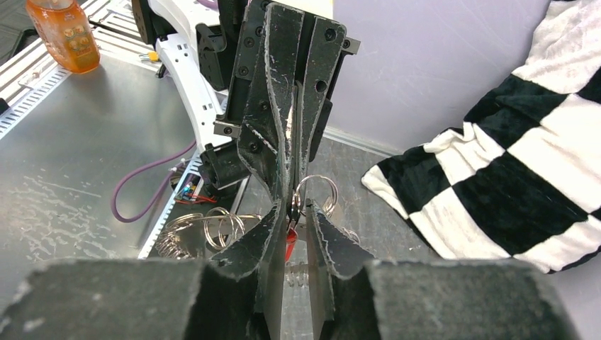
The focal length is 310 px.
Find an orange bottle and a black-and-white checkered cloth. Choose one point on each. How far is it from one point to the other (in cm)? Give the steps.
Orange bottle: pixel (57, 15), depth ≈ 58.5 cm
Black-and-white checkered cloth: pixel (493, 188), depth ≈ 54.9 cm
Offset across the image ≈ 88.1 cm
Depth offset = 58.5 − 54.9 = 3.6 cm
Total distance = √(offset across the image² + depth offset²) = √(88.1² + 3.6²) = 88.2 cm
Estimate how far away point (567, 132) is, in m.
0.481
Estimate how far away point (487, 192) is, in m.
0.557
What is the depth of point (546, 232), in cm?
51.6
